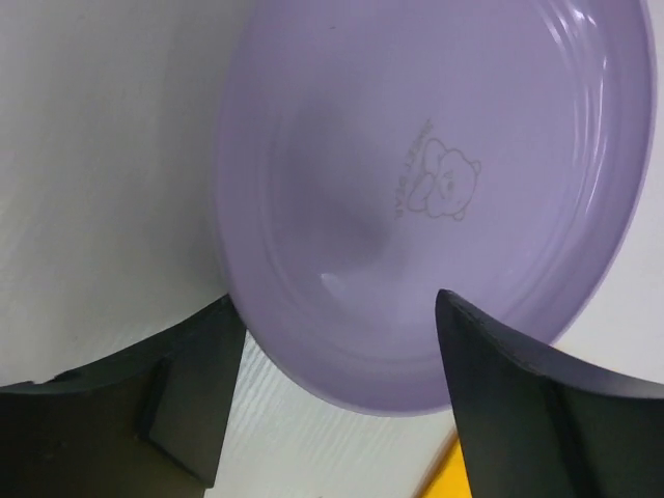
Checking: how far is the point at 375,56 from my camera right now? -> 14.6 cm
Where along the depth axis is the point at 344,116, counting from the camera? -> 14.8 cm
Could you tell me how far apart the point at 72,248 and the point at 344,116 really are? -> 10.0 cm
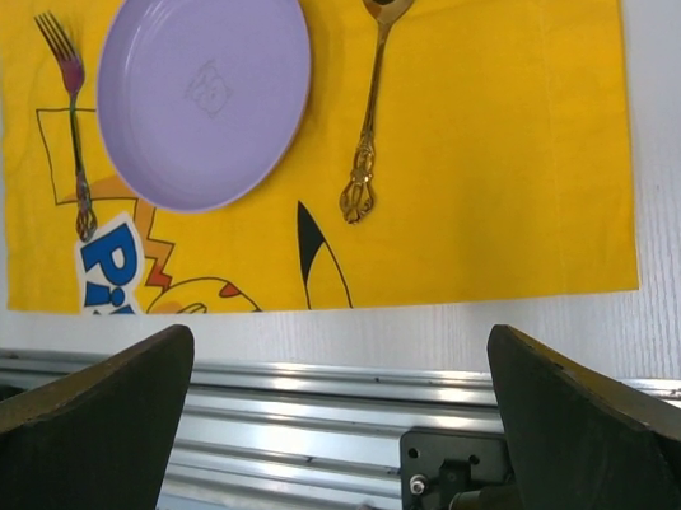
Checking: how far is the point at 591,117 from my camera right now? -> 28.9 cm
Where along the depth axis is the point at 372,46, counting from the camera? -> 34.3 cm
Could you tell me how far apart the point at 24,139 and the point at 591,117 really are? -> 49.7 cm
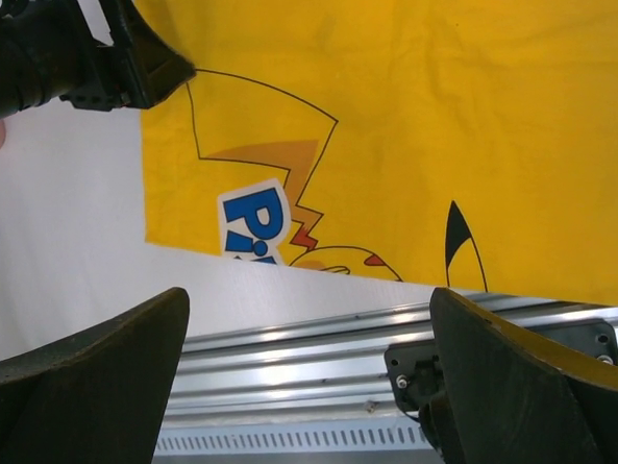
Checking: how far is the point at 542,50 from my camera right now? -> 31.4 cm
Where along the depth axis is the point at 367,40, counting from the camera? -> 35.4 cm
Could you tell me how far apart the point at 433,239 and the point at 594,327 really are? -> 15.5 cm
